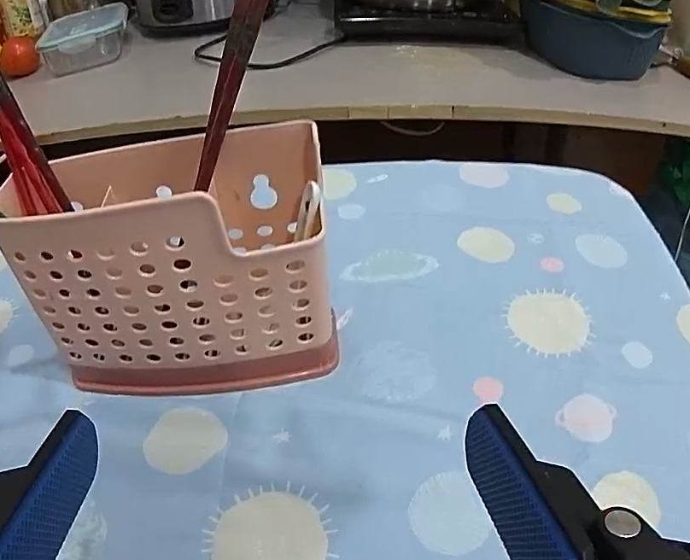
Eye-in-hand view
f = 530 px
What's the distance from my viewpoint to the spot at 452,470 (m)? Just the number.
0.278
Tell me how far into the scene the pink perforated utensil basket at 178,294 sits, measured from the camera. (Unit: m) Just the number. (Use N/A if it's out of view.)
0.273
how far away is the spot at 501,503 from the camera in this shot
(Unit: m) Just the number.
0.099
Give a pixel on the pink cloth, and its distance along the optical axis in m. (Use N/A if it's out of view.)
N/A
